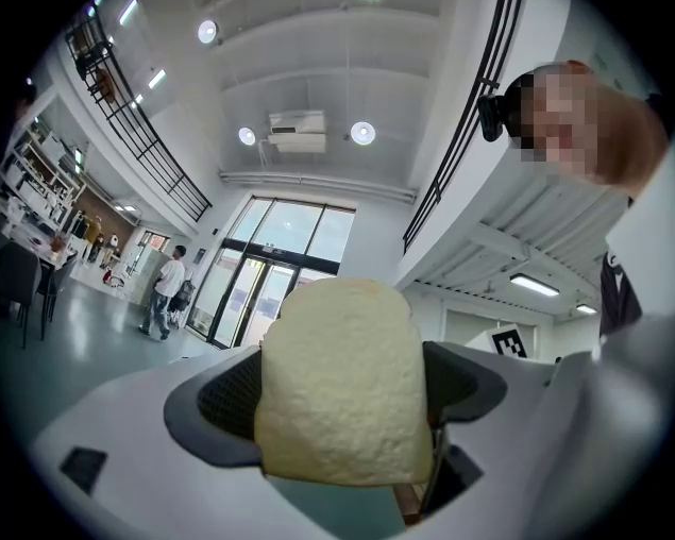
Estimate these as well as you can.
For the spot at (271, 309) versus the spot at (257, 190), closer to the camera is the spot at (271, 309).
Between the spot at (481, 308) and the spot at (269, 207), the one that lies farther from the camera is the spot at (269, 207).
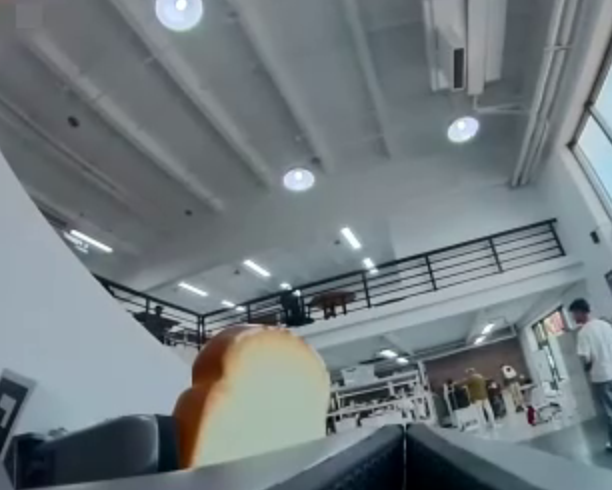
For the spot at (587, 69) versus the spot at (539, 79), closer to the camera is the spot at (587, 69).
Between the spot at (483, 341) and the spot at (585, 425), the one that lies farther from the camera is the spot at (483, 341).
